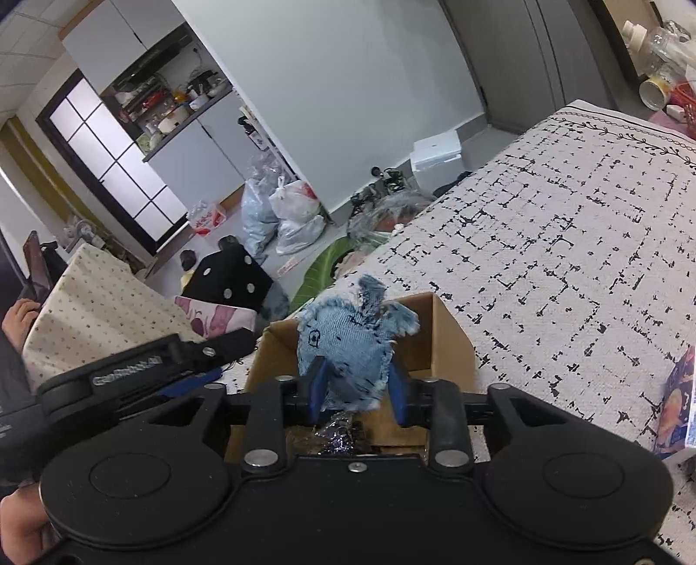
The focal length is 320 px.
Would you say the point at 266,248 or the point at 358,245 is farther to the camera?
the point at 266,248

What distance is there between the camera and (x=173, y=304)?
75.2cm

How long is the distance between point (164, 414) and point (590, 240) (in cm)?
34.5

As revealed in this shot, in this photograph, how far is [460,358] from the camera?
0.661 feet

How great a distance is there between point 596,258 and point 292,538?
318 mm

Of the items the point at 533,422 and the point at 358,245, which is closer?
the point at 533,422

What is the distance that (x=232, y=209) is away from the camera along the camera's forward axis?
221.5 centimetres

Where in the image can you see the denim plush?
[348,343]

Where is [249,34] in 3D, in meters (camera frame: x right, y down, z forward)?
(-0.386, -0.898, 0.843)

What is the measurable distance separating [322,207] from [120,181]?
86.46 inches

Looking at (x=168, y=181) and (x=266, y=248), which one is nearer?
(x=266, y=248)

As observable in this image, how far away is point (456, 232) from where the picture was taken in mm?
354

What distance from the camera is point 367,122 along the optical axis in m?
1.189

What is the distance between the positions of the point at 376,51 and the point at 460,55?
1.366ft

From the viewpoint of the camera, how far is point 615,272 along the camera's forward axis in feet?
0.737

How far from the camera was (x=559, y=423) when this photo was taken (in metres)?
0.065

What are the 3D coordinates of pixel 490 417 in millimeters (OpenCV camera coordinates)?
(37, 36, 80)

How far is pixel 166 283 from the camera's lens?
2137 mm
